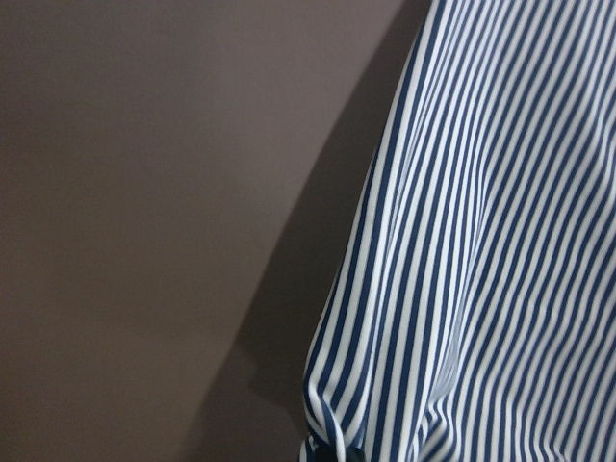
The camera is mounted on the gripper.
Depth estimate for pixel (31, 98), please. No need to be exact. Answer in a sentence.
From the lens, pixel (31, 98) is about 20 cm away.
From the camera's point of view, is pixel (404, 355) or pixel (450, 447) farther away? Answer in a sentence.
For pixel (450, 447) versus pixel (404, 355), the deeper object is pixel (450, 447).
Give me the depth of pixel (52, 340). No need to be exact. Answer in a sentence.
The range from the camera to pixel (52, 340) is 20 cm.
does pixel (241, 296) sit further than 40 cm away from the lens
Nope
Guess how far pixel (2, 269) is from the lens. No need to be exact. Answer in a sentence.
From the look of it, pixel (2, 269) is 20 cm from the camera.
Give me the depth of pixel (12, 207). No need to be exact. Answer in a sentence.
The range from the camera to pixel (12, 207) is 20 cm.
